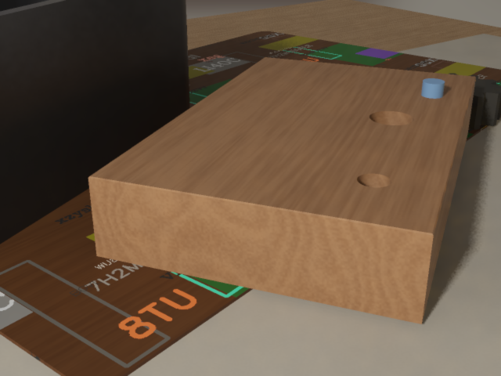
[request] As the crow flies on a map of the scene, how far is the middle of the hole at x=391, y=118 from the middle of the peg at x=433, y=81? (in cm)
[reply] About 5.0cm.
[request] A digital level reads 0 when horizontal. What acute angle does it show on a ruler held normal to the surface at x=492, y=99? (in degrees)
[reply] About 1 deg.
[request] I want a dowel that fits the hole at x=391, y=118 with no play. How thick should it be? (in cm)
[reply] About 2.3cm.
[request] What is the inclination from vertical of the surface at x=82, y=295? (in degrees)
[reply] About 90 deg.
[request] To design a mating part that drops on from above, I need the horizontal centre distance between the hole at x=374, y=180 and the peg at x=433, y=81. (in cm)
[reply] About 12.8cm.
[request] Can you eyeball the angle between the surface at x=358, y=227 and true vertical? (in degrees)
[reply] About 0 deg.
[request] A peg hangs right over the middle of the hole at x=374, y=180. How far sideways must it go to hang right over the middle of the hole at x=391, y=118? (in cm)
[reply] About 8.1cm.
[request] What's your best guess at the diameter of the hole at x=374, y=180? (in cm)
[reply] About 1.4cm.
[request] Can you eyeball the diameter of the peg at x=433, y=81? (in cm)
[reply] About 1.2cm.
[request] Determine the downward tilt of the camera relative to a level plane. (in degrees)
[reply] About 25 deg.
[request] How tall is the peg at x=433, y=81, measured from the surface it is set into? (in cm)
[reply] About 0.8cm.
